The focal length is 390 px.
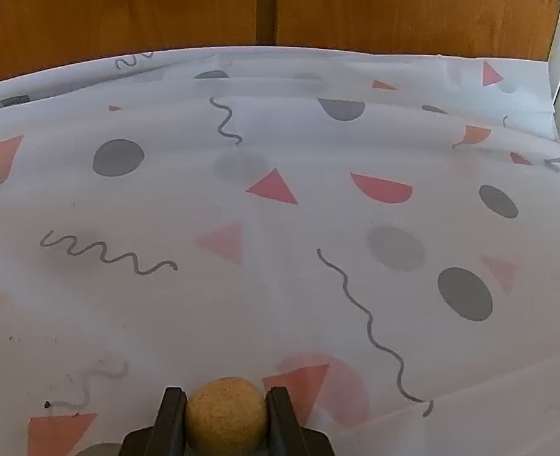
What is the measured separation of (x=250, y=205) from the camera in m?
0.191

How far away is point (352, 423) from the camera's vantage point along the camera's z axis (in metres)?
0.113

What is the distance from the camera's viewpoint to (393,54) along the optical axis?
1.220ft

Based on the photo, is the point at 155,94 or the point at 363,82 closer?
the point at 155,94

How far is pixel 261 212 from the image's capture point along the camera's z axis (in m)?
0.189

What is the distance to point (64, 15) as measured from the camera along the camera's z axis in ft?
0.900

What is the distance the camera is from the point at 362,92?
31.2cm

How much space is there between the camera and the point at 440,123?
0.248 m

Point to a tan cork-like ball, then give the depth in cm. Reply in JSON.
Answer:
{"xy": [226, 428], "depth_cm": 9.3}

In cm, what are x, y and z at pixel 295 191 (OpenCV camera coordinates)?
(0.9, -1.9, 20.3)

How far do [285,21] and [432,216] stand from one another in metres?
0.242

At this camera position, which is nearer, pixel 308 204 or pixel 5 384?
pixel 5 384

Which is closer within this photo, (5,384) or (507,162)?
(5,384)

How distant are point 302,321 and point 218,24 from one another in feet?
0.969

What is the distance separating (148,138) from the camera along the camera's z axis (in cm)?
21.1

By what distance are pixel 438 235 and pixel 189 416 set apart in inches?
6.07

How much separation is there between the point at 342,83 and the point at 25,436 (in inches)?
13.02

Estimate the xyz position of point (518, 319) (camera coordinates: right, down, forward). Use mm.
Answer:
(116, 37, 155)
